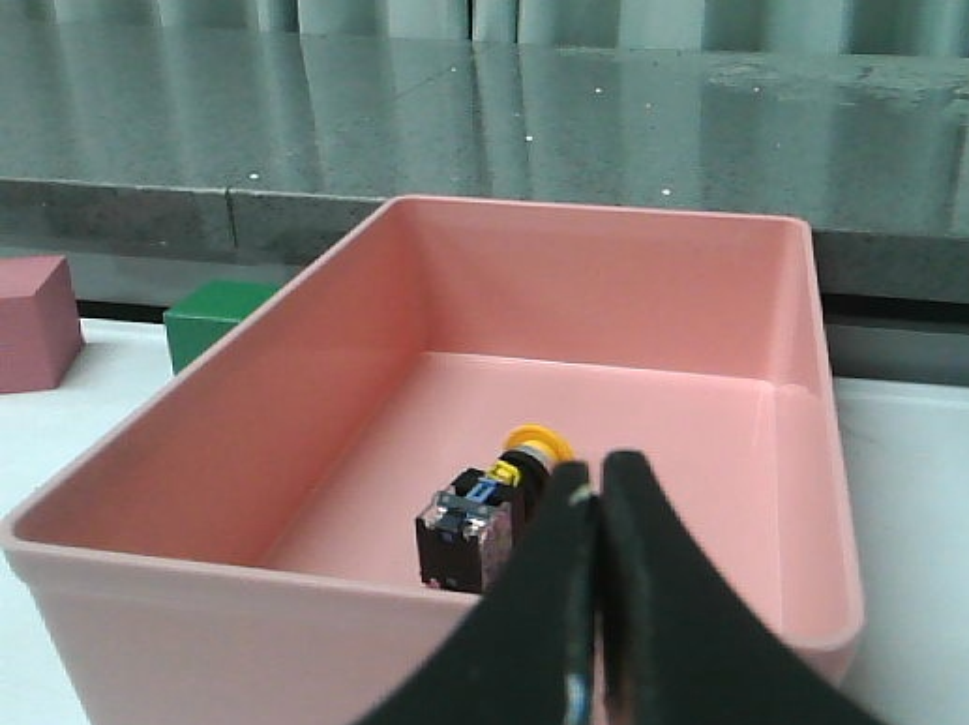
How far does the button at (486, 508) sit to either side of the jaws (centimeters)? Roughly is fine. left by 5
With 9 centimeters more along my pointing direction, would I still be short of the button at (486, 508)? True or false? True
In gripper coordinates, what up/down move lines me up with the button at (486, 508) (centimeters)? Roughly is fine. down by 14
